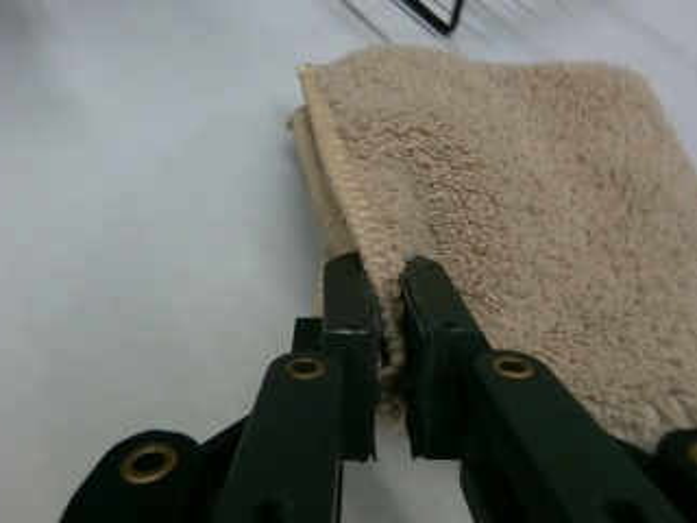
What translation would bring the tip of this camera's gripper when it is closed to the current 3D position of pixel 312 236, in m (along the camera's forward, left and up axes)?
(0.043, 0.018, 0.017)

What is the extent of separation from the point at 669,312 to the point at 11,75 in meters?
0.24

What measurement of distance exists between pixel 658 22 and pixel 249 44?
0.648 feet

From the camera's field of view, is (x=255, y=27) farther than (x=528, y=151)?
Yes

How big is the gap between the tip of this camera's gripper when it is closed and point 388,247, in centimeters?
1.4

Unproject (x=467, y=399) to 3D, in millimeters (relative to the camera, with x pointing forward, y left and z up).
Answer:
(77, -19, -22)

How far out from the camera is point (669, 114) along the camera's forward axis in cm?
19.9

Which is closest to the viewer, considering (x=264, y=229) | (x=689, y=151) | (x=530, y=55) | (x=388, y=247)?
(x=388, y=247)

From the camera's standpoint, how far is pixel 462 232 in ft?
0.42

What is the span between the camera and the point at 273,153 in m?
0.17

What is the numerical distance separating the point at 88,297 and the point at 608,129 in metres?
0.18

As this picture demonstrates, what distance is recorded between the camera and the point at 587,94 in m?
0.17

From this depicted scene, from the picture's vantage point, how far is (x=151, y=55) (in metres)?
0.19

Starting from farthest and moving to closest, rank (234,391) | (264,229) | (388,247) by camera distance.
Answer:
(264,229), (234,391), (388,247)

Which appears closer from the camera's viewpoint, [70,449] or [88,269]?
[70,449]

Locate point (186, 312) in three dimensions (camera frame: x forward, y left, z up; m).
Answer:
(0.138, 0.048, -0.015)

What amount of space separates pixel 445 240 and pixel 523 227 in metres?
0.03

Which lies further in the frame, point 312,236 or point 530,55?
point 530,55

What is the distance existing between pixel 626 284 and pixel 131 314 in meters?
0.14

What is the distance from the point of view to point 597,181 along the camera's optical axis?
15.5 cm

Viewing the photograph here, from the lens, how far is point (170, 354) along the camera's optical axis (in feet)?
0.43

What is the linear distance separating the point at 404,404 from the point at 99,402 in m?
0.08

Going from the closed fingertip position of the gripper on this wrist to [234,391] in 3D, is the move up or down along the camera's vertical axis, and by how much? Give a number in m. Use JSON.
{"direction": "down", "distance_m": 0.027}

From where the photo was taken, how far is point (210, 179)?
163 mm

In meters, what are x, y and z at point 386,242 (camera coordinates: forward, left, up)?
(0.106, -0.008, 0.004)

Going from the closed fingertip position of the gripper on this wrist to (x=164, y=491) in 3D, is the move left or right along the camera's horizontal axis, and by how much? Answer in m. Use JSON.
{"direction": "left", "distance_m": 0.027}

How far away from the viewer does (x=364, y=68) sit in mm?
165
